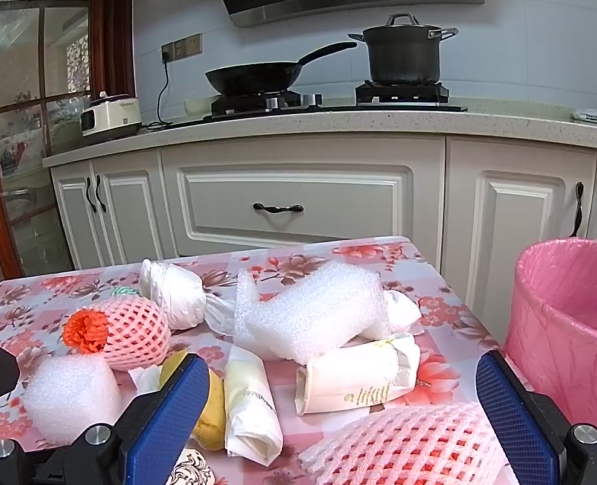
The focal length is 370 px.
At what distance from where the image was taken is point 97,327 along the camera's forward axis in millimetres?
276

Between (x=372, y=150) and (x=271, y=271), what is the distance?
345mm

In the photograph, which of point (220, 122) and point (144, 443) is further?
point (220, 122)

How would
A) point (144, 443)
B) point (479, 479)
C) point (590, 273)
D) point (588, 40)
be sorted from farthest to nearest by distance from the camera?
point (588, 40), point (590, 273), point (479, 479), point (144, 443)

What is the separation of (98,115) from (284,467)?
5.183ft

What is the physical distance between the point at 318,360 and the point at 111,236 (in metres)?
1.218

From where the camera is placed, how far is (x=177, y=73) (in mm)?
1551

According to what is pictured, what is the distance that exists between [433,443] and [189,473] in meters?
0.143

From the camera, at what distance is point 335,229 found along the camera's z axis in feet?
2.676

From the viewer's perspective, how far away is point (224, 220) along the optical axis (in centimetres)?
95.7

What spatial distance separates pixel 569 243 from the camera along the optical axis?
350 mm

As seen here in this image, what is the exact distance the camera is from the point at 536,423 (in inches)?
2.63

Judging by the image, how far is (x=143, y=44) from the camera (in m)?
1.594

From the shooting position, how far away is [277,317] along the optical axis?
0.817 feet

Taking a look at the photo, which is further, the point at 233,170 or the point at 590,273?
the point at 233,170

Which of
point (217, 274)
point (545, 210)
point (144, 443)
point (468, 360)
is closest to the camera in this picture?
point (144, 443)

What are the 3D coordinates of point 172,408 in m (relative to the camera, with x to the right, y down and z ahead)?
(-0.035, 0.044, 0.090)

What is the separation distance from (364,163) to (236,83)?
0.547 meters

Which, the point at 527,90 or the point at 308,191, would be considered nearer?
the point at 308,191

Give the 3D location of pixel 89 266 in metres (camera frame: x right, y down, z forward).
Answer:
(-0.895, 0.088, 1.407)

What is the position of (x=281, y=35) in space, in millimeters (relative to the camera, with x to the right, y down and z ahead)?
(-85, -791, 1275)

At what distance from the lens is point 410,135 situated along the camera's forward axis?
0.663 metres

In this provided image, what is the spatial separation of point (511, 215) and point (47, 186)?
6.483 feet
